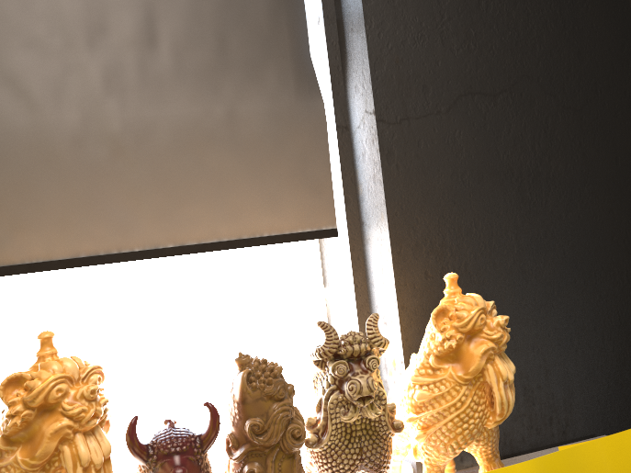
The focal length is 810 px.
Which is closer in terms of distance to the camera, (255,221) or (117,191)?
(117,191)

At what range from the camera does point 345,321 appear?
115 inches

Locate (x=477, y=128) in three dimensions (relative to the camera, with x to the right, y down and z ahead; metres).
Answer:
(0.55, -0.37, 2.75)

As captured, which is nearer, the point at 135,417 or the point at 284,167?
the point at 135,417

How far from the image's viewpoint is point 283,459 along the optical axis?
202 centimetres

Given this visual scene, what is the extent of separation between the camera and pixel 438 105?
2700 millimetres

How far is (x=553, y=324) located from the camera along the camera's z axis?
2840 millimetres

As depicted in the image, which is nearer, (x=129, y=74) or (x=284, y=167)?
(x=129, y=74)

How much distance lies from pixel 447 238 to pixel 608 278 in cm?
66

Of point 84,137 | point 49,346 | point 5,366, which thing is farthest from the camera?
point 5,366

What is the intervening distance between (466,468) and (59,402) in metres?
1.40

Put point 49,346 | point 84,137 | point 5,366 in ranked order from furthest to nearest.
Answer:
point 5,366, point 84,137, point 49,346

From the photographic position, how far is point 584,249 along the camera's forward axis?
9.51 ft

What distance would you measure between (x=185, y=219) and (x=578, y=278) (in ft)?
4.52

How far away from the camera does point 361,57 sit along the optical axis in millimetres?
2657

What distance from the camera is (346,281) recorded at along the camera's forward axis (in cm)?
286

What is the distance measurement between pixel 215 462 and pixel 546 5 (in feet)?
6.55

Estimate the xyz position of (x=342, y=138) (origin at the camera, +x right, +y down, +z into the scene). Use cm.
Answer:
(9, -34, 280)

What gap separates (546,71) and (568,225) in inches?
21.6

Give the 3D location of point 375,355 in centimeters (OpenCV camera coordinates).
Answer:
(15, 30, 212)

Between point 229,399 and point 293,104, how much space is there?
1114mm

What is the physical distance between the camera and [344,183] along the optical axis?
280 centimetres

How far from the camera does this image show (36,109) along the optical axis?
2434 millimetres
